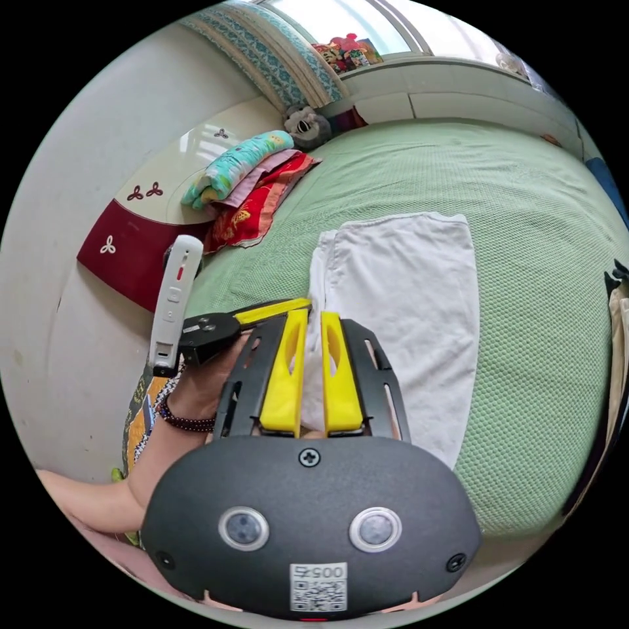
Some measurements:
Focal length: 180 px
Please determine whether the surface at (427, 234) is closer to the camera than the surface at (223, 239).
yes
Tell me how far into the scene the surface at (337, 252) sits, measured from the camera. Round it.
32 cm
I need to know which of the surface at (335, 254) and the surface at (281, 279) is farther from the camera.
the surface at (281, 279)
